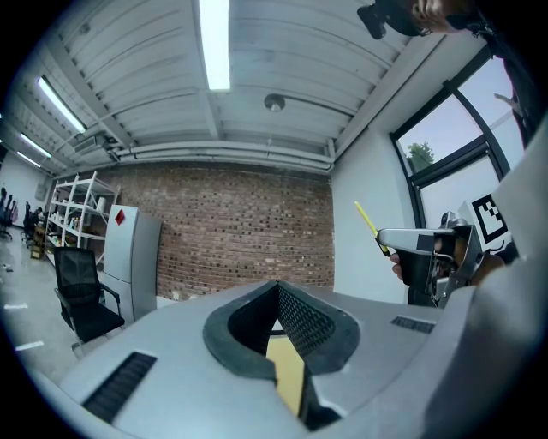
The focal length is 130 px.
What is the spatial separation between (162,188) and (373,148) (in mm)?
2968

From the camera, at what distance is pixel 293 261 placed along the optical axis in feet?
5.705

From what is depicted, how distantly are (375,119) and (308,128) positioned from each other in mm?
883

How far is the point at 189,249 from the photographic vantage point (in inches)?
60.40

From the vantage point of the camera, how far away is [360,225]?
1.396 m

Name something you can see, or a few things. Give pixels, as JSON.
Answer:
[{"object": "knife", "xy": [369, 223]}]

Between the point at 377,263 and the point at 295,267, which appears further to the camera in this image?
the point at 295,267

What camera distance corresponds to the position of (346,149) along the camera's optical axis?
168.5cm

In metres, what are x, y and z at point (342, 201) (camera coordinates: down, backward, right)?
(-0.244, -1.771, 0.984)

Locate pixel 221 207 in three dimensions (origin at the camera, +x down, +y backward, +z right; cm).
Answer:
(-14.8, -173.0, -76.9)

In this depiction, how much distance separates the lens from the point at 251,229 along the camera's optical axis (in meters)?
1.742

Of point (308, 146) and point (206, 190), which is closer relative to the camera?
point (206, 190)

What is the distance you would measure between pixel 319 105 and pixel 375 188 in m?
1.181

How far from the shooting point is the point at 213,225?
5.451 feet

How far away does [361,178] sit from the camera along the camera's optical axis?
4.582 ft

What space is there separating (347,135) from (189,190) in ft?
7.797

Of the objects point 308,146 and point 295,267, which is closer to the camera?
point 295,267

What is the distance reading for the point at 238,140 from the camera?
6.002ft
